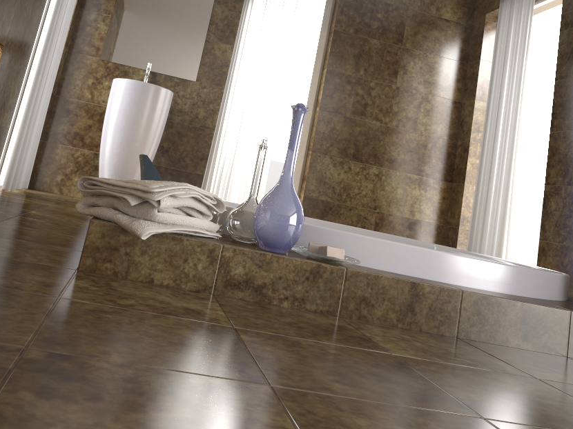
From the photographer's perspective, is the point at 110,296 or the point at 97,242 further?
the point at 97,242

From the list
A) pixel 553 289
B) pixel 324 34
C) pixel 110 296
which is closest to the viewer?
pixel 110 296

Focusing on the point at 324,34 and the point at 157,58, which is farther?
the point at 324,34

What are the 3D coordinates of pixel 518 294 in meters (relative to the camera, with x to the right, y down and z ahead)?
(0.71, 0.23, 1.97)

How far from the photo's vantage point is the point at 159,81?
4.60 m

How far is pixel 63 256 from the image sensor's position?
5.41ft

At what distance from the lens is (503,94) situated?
4.57 metres

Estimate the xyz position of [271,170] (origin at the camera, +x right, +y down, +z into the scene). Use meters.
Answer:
(-0.18, -0.54, 7.49)

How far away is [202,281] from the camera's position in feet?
5.12

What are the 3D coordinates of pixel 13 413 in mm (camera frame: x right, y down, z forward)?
(-267, 189, 633)

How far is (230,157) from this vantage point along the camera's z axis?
4721 mm

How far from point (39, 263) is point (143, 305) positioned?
37 centimetres

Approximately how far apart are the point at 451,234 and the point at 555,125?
4.67 feet

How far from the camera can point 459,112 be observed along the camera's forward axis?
5225 mm

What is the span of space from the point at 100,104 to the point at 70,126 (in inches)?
10.8

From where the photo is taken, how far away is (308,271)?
162 centimetres

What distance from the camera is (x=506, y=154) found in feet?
14.7

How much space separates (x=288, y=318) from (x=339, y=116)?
368cm

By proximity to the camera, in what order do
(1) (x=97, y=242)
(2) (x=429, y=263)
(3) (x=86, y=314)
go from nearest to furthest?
(3) (x=86, y=314)
(1) (x=97, y=242)
(2) (x=429, y=263)

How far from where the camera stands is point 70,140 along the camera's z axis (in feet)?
14.7

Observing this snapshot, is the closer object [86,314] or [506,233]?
[86,314]

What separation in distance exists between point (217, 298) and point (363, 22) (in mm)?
3996

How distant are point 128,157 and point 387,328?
2.97 metres
